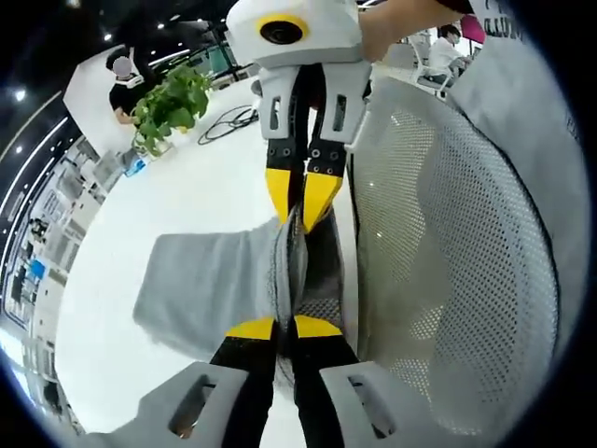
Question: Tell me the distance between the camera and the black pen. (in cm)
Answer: There isn't a black pen in this view.

Question: What's the depth of the potted green plant in this frame (cm)?
Answer: 48.3 cm

